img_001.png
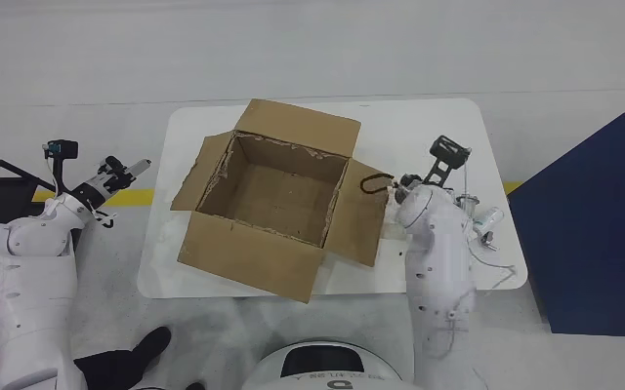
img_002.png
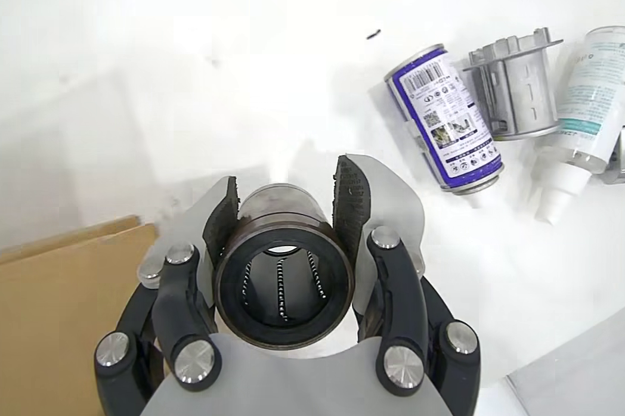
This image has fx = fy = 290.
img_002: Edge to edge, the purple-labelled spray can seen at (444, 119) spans 1.8 inches.
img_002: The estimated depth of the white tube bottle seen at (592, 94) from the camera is 6.8 inches.
